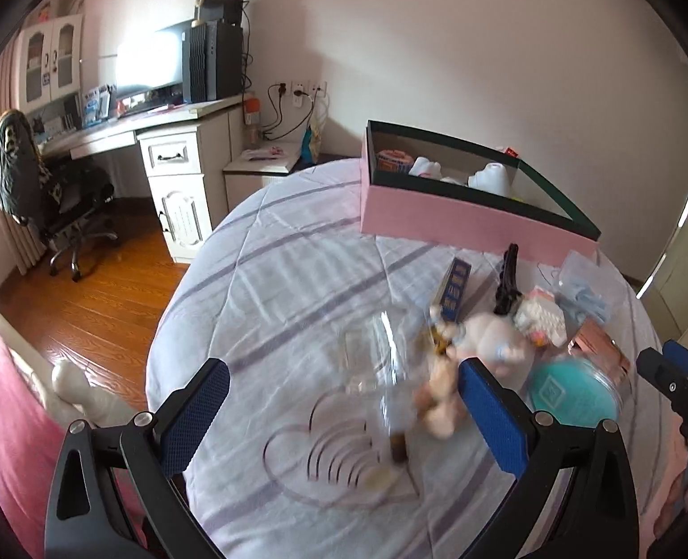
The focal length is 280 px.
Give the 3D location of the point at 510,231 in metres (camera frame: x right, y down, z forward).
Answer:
(0.158, -0.046, 0.224)

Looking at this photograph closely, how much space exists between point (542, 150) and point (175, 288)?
2.091 metres

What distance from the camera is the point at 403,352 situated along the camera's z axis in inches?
5.88

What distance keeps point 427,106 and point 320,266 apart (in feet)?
4.378

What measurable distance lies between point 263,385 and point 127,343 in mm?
1124

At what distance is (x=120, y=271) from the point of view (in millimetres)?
1109

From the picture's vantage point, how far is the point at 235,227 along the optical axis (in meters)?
0.222

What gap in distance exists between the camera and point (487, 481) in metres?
0.093

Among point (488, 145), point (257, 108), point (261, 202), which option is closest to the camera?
point (261, 202)

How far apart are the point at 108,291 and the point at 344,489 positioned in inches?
58.73

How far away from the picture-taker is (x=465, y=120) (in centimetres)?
114.4

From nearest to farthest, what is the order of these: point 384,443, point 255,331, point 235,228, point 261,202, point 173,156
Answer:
point 384,443, point 255,331, point 235,228, point 261,202, point 173,156

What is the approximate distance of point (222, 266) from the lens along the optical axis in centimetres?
18.2

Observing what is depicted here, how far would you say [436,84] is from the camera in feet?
3.410

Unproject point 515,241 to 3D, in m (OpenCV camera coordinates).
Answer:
(0.169, -0.037, 0.230)

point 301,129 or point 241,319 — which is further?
point 301,129

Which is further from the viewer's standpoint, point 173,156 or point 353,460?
point 173,156

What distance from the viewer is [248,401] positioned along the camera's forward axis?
11.8cm

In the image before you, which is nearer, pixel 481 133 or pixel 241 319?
pixel 241 319

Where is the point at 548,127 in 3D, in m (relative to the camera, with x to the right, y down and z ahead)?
(1.173, -0.867, 1.063)

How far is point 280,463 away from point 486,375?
9.3 cm

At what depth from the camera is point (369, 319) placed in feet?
0.539

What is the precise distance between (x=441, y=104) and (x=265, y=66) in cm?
89.8
